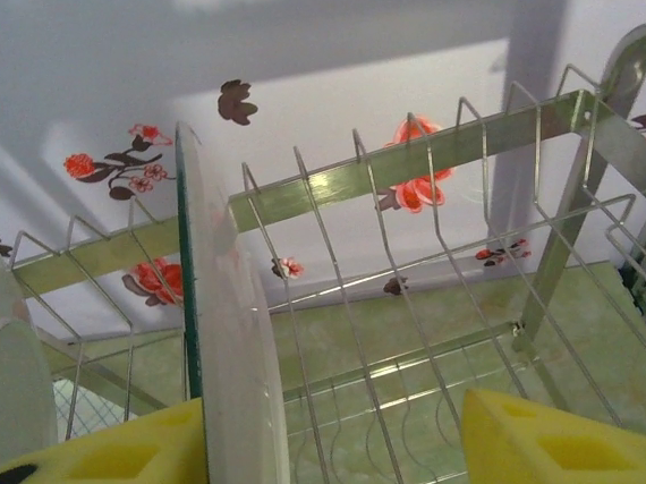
Question: Tell me the distance from the viewpoint to pixel (268, 56). In cm, please. Number only.
Answer: 33.4

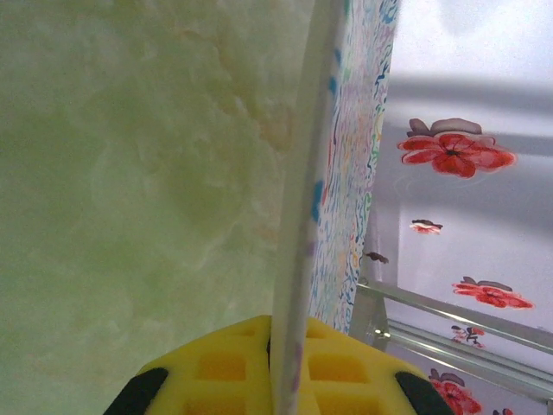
Question: Tell me the distance from the viewpoint to pixel (314, 146). In cm, please. Number only.
Answer: 5.4

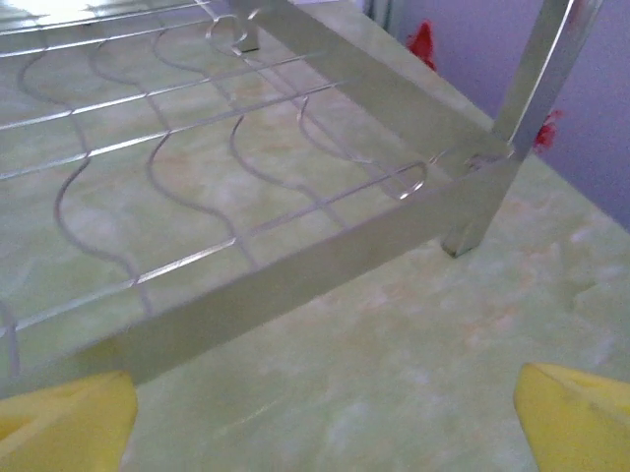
Question: Tell me the distance from the viewpoint to pixel (272, 287). In cm, please. Number only.
Answer: 11.0

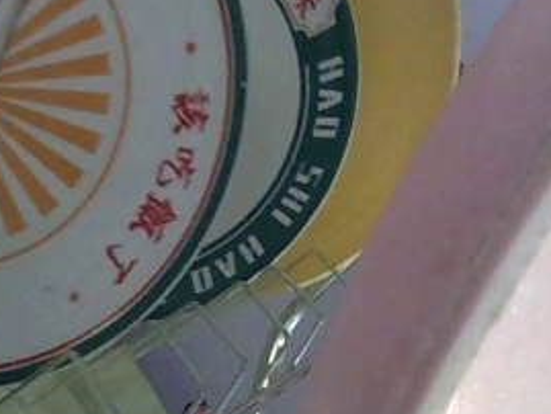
Question: Tell me the distance from the viewpoint to pixel (212, 76). In cm, please. Number only.
Answer: 23.6

